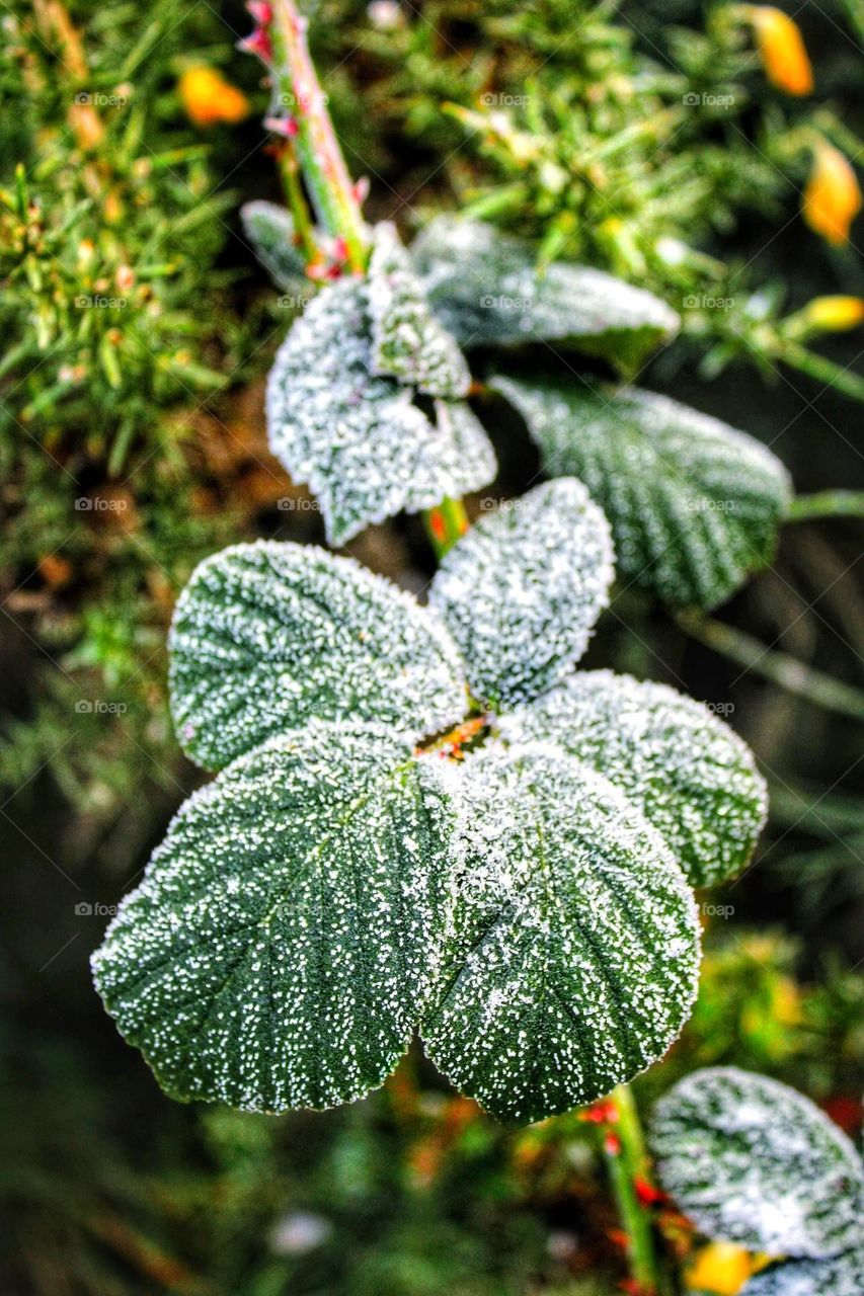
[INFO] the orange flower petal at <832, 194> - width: 0.4 inches
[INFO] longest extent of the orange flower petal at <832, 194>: 0.7 inches
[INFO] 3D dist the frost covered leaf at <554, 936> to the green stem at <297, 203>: 4.2 inches
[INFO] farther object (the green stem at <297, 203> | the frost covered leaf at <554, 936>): The green stem
